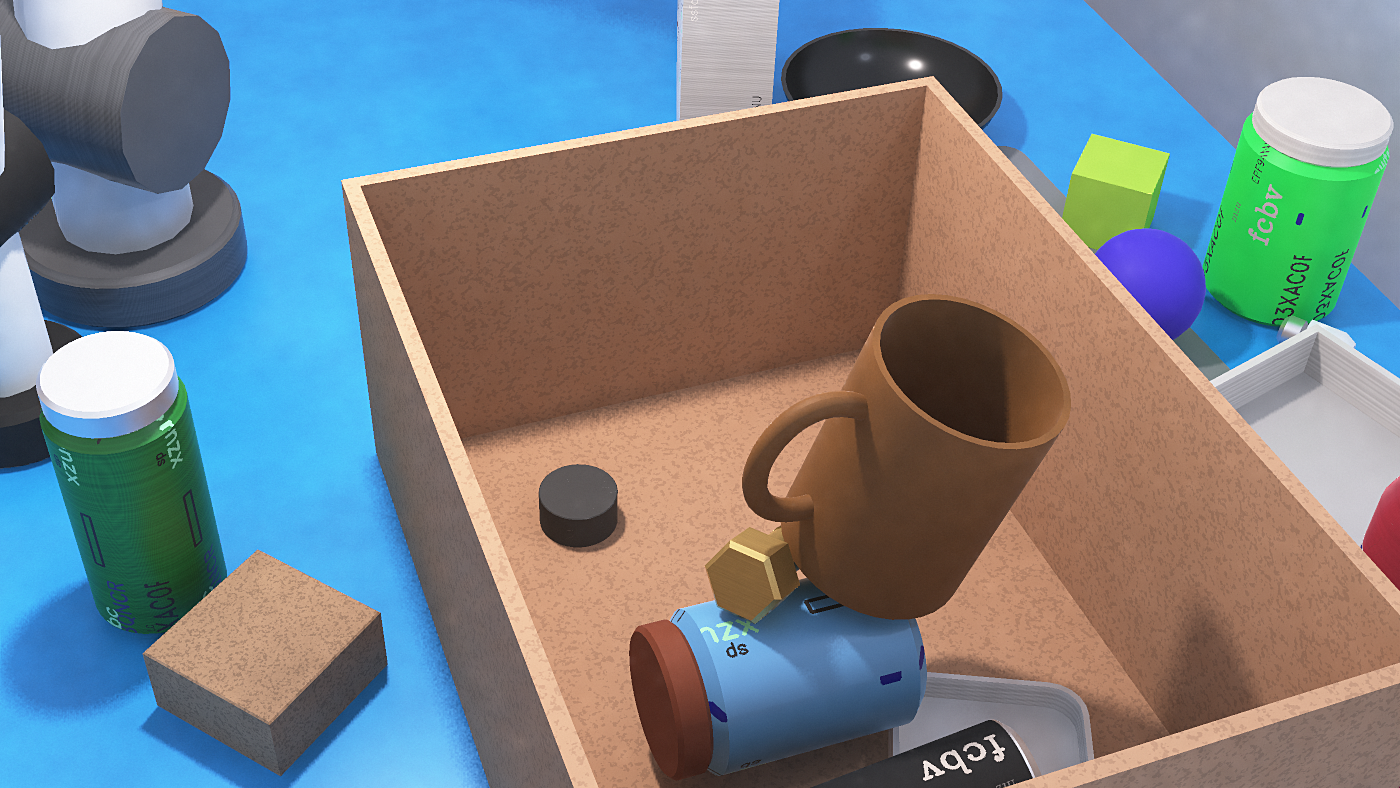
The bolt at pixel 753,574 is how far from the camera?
0.668 m.
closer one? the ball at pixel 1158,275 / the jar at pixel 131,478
The jar.
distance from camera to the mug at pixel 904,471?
0.625 m.
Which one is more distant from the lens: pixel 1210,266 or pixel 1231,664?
Pixel 1210,266.
